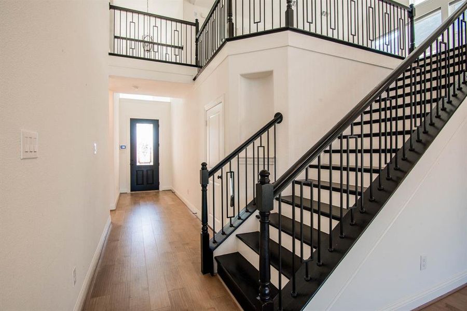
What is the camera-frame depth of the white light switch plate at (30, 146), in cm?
107.8
